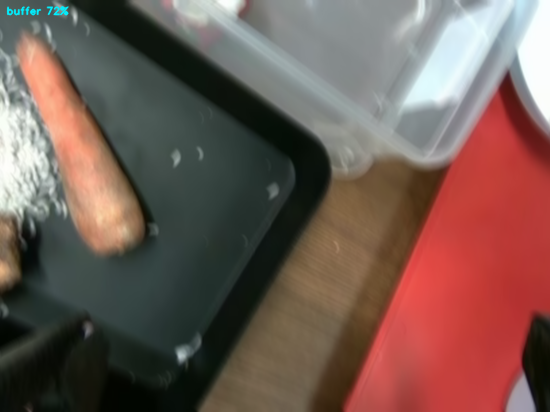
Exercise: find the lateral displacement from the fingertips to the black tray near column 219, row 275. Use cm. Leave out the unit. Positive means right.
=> -6.0
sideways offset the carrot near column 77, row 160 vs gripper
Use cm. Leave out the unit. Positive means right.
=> -12.3
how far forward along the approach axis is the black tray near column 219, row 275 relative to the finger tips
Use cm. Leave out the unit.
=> 15.5
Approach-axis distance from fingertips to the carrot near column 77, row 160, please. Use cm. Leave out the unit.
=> 13.9
